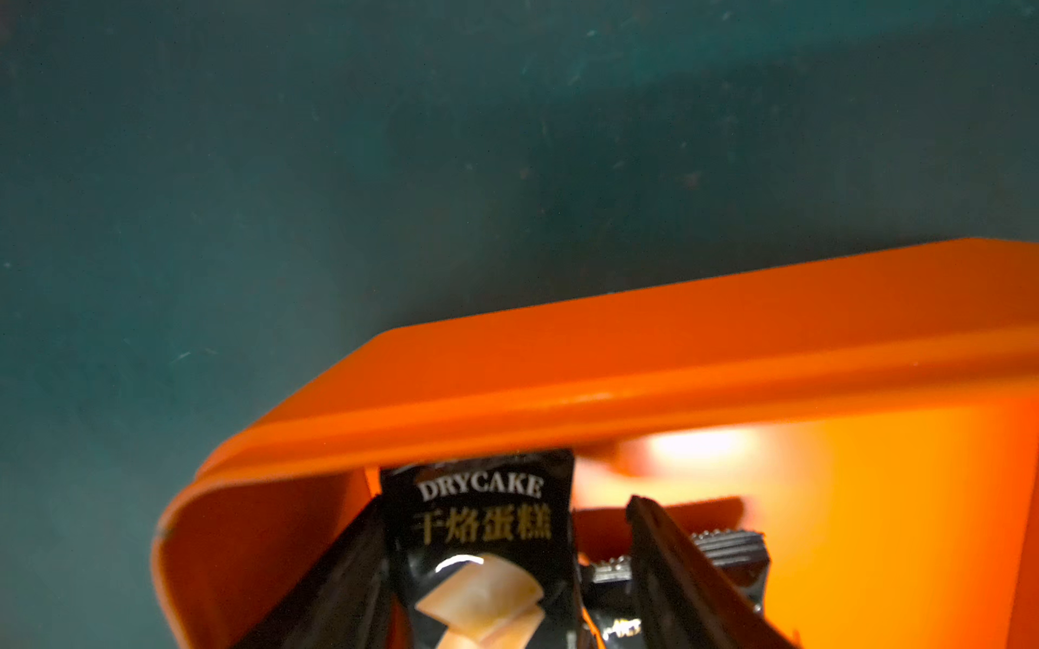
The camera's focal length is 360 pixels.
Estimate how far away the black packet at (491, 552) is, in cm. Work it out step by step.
Real span: about 3.9 cm
Edges: (390, 557), (573, 549)
Span in the image = sqrt((573 - 390)^2 + (557 - 549)^2) = 183 px
Distance from the camera = focal length * real span / span in the image = 360 * 3.9 / 183 = 7.7 cm
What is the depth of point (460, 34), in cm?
8.5
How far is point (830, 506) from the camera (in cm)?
10.1
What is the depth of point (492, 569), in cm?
7.6
